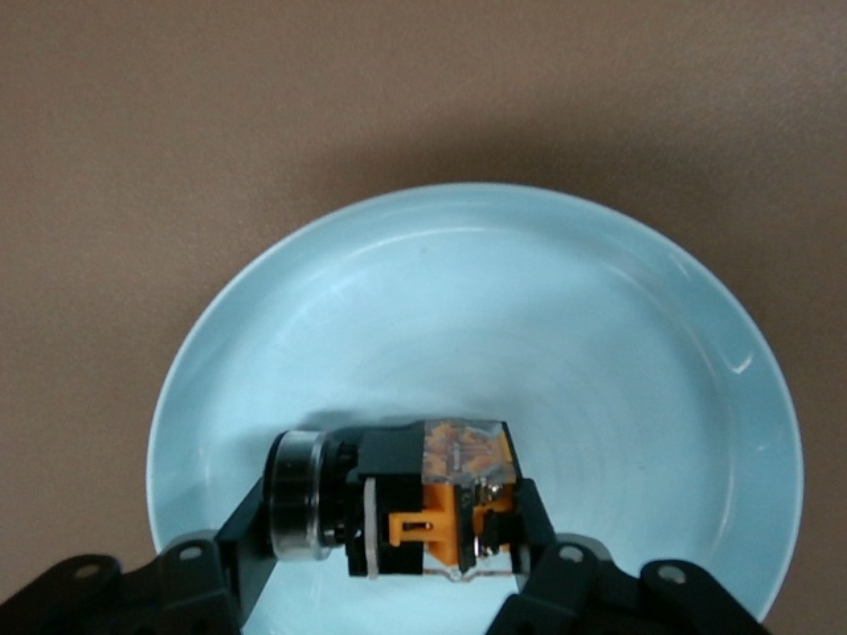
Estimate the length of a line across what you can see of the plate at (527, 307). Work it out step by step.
Physical size ≈ 16.8 cm
Edges: (180, 349), (794, 419)
Size in the image = sqrt((794 - 180)^2 + (419 - 349)^2) = 618 px
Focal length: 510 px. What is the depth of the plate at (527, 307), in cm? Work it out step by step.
Depth = focal length * physical size / size in the image = 510 * 16.8 / 618 = 13.9 cm
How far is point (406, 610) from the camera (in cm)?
17.1
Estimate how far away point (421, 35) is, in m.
0.14
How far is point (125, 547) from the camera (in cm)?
17.3
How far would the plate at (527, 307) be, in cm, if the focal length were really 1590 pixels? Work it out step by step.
Depth = focal length * physical size / size in the image = 1590 * 16.8 / 618 = 43.2 cm
